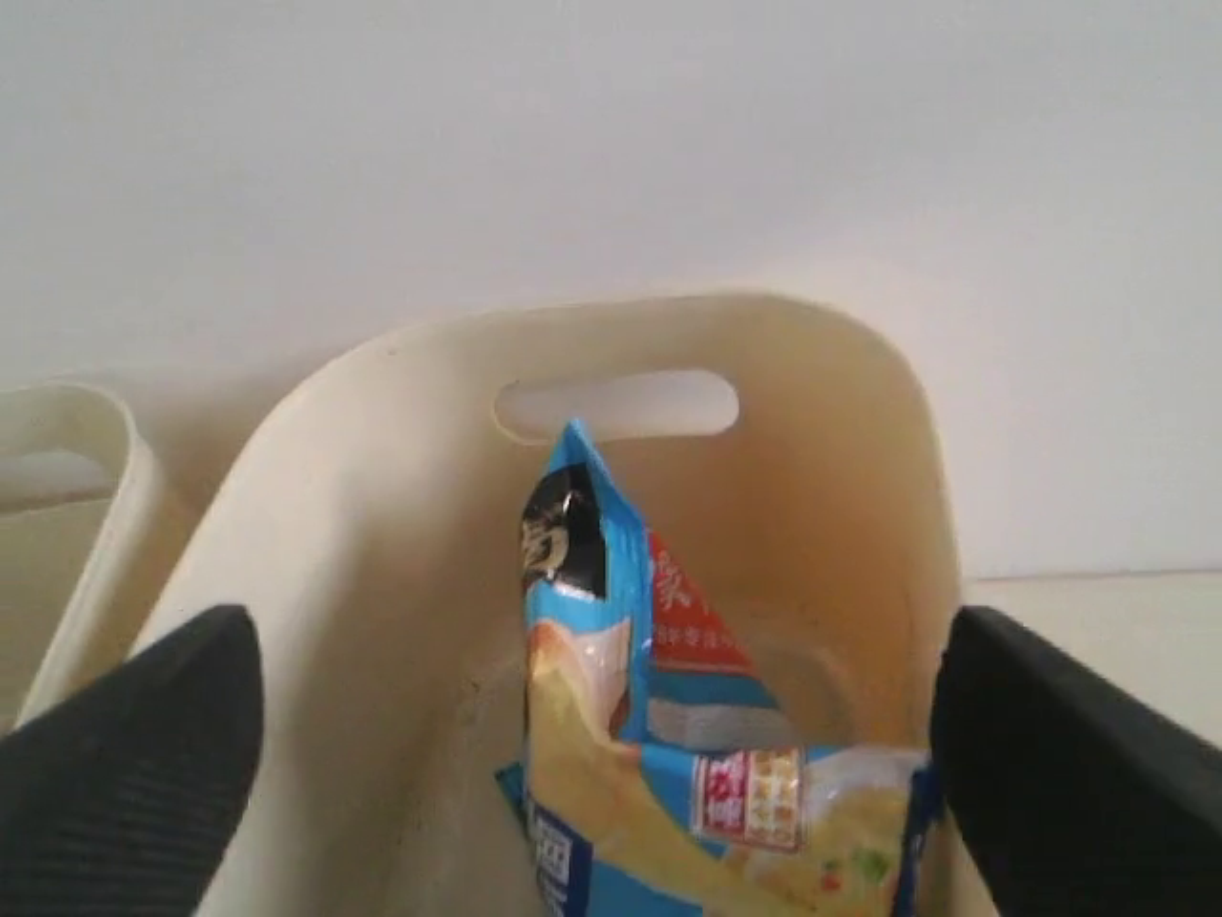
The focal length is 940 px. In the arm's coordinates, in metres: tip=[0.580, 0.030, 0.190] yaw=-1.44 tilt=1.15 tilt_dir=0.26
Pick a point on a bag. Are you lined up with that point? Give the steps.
Bag: pixel (632, 744)
Spot straight below the gripper: (706, 873)
Error right in the image ≈ -0.011 m
Error up in the image ≈ 0.021 m
Image right, in the arm's axes = (cos(yaw), sin(yaw)) = (cos(-1.44), sin(-1.44)) = (0.130, -0.991)
Image up, in the arm's axes = (-sin(yaw), cos(yaw)) = (0.991, 0.130)
Move = error right * image right + error up * image up = -0.011 * (0.130, -0.991) + 0.021 * (0.991, 0.130) = (0.019, 0.014) m
New position = tip + move = (0.580, 0.030) + (0.019, 0.014) = (0.599, 0.044) m
Distance to move = sqrt(0.019^2 + 0.014^2) = 0.024 m
Lined up (within 0.02 m)? 0.024 >= 0.02, so no
